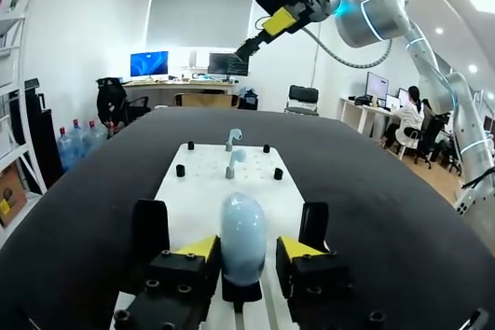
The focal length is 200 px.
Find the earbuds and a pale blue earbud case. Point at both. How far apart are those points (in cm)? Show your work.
Earbuds: pixel (231, 137), depth ~ 29.4 cm
Pale blue earbud case: pixel (243, 226), depth ~ 9.4 cm
Gap across the image ~ 7.4 cm
Depth gap = 29.4 - 9.4 = 20.0 cm
Straight-line distance = sqrt(gap across the image**2 + depth gap**2) = sqrt(7.4**2 + 20.0**2) = 21.3 cm
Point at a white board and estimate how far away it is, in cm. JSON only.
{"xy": [206, 180], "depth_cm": 23.0}
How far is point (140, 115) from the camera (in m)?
1.93
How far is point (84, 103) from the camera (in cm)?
159.6
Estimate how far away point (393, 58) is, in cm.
216.5
